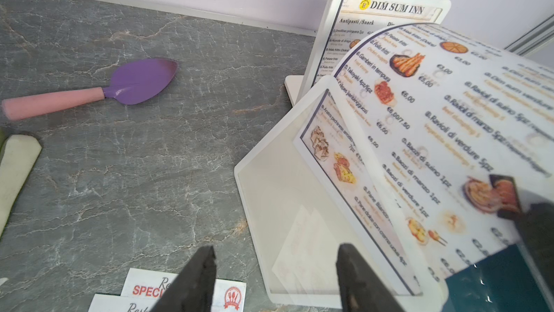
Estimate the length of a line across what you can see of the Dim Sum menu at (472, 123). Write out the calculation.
Real span ≈ 13.2 cm
Opposite edges: (411, 235), (512, 53)
Span in pixels = sqrt((512 - 411)^2 + (235 - 53)^2) = 208 px
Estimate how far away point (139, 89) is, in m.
0.369
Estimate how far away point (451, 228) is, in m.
0.138
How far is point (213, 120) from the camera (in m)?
0.386
